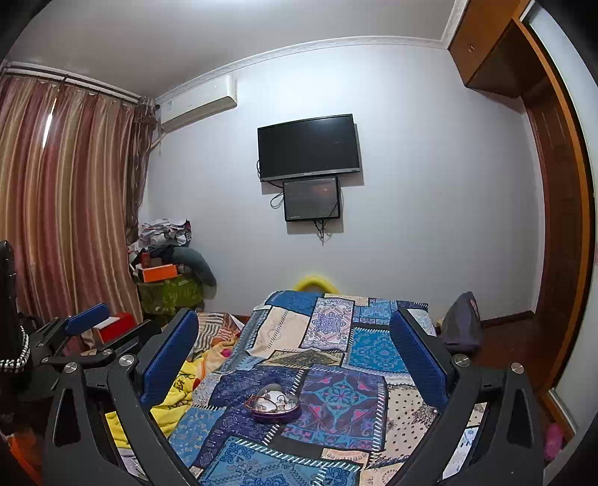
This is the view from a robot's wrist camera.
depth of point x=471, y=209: 52.1 inches
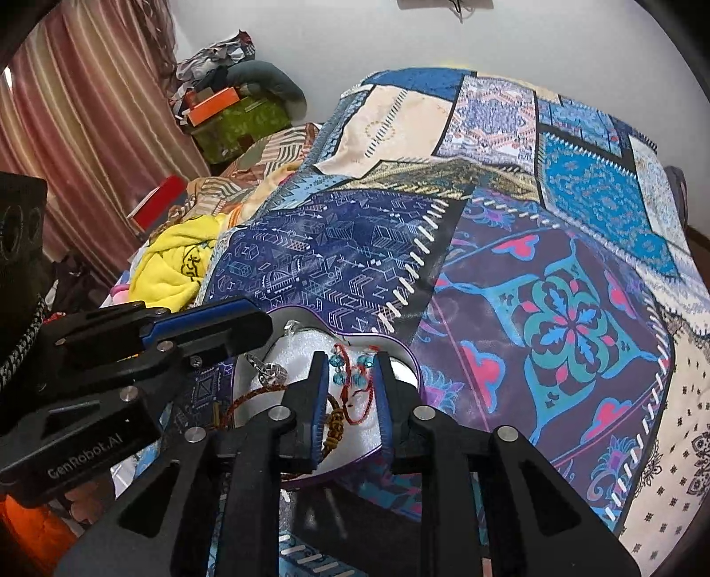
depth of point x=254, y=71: 40.6 inches
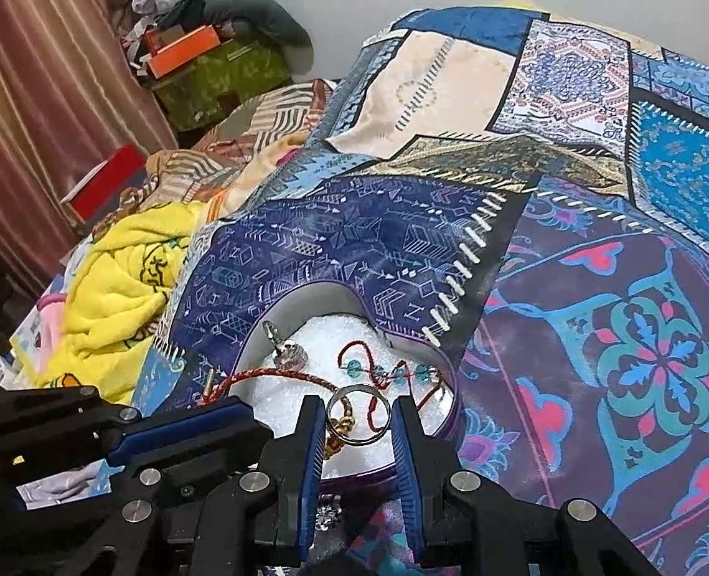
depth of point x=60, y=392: 4.8 inches
